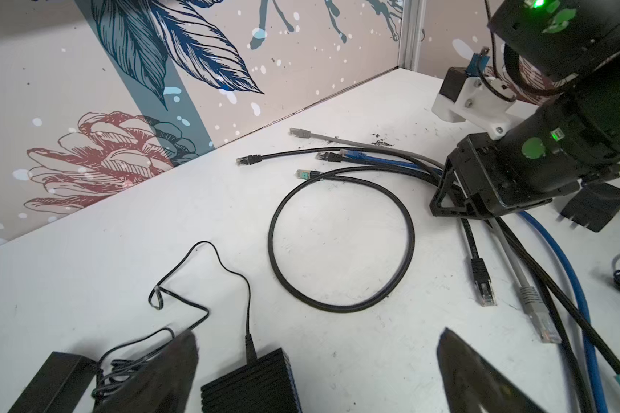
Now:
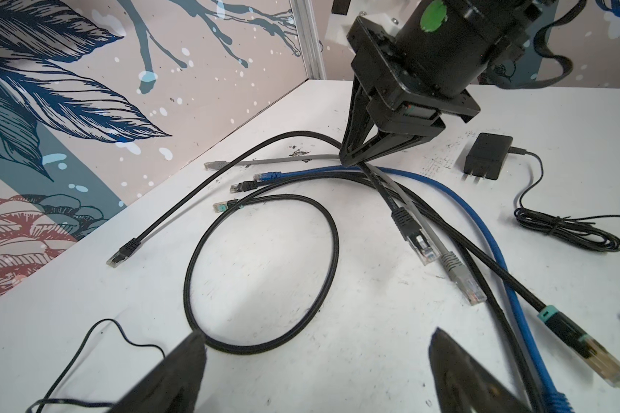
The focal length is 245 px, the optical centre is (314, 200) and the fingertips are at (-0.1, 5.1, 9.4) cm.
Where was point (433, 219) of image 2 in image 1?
[517, 250]
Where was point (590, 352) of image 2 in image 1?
out of view
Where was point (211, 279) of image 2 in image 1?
[290, 236]
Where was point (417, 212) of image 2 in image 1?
[503, 237]
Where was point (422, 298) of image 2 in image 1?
[491, 319]
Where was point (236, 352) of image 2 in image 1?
[310, 304]
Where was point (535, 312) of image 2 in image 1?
[613, 373]
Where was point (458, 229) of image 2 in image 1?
[543, 267]
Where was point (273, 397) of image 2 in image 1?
[339, 353]
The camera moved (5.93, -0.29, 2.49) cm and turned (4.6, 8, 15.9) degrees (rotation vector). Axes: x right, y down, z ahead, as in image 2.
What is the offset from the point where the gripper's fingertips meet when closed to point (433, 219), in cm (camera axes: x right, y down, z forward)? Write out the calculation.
Match in image 1: (517, 250)
Lens distortion: small
With the camera's turn undone = (517, 250) rotated by (-4.6, -8, -15.9) degrees = (475, 216)
Disparity in x = 475 − 433 = 42 px
Pixels from centre = 475 − 314 = 161 px
Depth = (focal length × move right − pixels from centre × move ahead) / disparity = (245 × 5.93 − 161 × 2.49) / 42 = (1452.85 − 400.89) / 42 = 1051.96 / 42 = 25.0 cm
Right of the camera = (x − centre x) × depth / focal length = (433 − 314) × 25.0 / 245 = 12.1 cm
Down from the camera = (y − centre y) × depth / focal length = (219 − 200) × 25.0 / 245 = 1.9 cm
Offset = (right, down, depth) − fingertips = (12.1, 1.9, 25.0) − (-0.1, 5.1, 9.4) = (12.2, -3.2, 15.6) cm
Between the fingers? no
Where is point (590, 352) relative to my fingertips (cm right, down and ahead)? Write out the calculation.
Match in image 1: out of view, so can't triangulate
Estimated depth ≈ 14.4 cm
Right of the camera ≈ 16.3 cm
Down from the camera ≈ 8.4 cm
Offset = (right, down, depth) − fingertips = (16.3, 8.4, 14.4) − (-0.1, 5.1, 9.4) = (16.4, 3.3, 5.0) cm
Between the fingers? no
